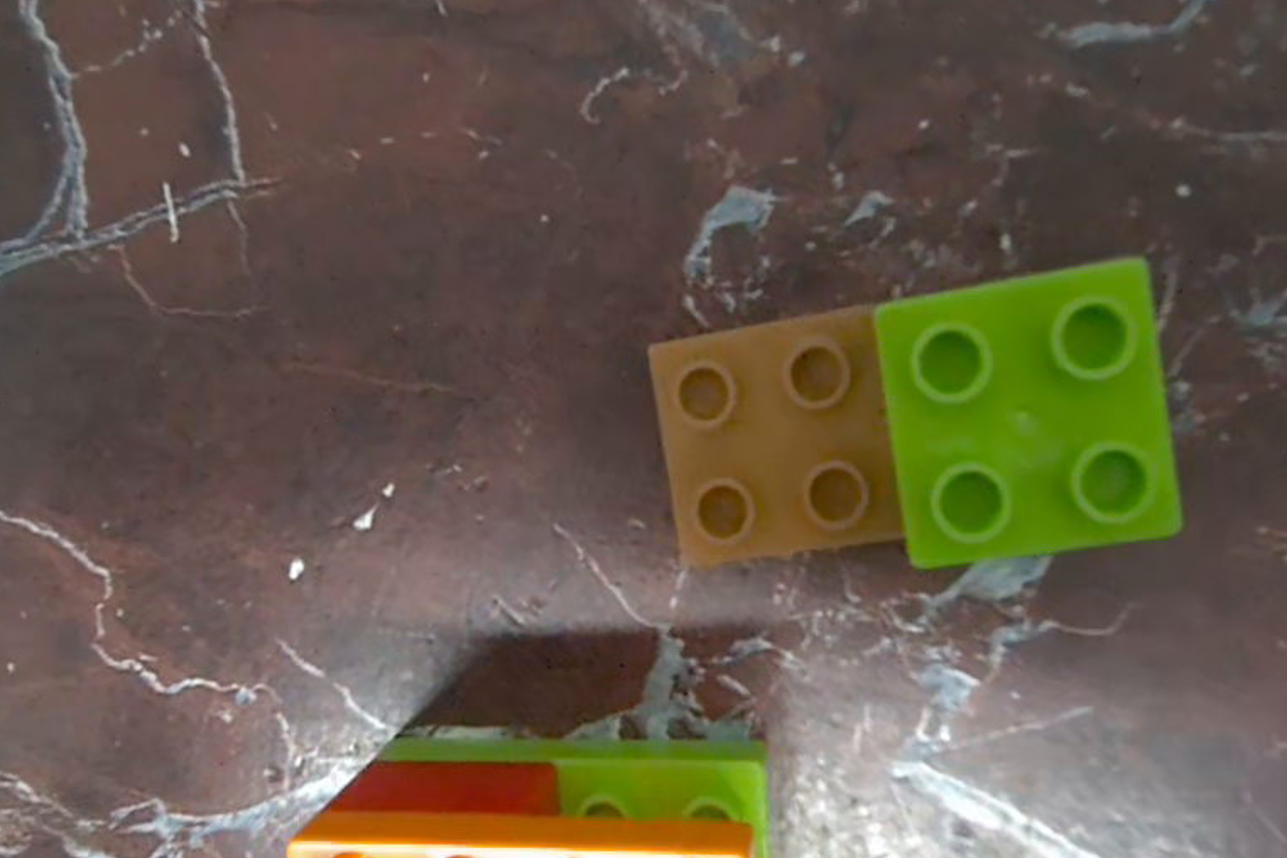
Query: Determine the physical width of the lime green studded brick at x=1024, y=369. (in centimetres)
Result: 3.2cm.
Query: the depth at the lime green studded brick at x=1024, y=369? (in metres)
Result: 0.139m.
